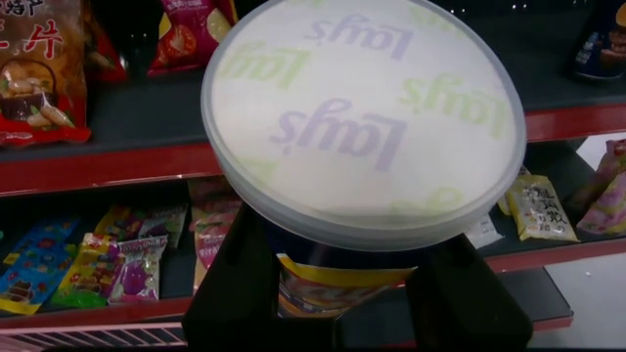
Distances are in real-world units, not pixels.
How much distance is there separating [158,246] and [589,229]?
1.008m

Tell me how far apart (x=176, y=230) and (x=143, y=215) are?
0.365 feet

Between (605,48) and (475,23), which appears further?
(475,23)

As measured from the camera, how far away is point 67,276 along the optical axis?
69.3 cm

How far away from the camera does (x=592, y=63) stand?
0.427 m

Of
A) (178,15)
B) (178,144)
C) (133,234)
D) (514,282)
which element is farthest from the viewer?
(514,282)

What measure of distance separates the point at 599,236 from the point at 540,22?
1.729 ft

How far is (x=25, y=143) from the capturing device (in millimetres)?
375

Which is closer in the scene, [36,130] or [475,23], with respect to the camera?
[36,130]

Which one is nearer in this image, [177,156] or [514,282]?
[177,156]

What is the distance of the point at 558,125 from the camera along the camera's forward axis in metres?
0.406

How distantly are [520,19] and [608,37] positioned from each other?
0.230 m

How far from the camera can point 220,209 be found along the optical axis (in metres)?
0.785

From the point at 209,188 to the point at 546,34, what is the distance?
78.5 centimetres

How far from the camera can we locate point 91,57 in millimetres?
463

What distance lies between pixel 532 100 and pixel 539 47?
0.616 feet

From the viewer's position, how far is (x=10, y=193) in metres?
0.369

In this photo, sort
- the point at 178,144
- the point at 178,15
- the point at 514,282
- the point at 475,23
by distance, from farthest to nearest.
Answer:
1. the point at 514,282
2. the point at 475,23
3. the point at 178,15
4. the point at 178,144

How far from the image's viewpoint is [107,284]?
0.677 meters

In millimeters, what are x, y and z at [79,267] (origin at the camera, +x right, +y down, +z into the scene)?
(-524, 186, 703)

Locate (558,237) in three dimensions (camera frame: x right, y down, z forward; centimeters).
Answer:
(57.0, 12.5, 74.4)

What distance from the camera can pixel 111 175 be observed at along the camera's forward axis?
0.373 meters

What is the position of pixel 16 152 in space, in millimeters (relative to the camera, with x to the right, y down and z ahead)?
(-350, -38, 370)
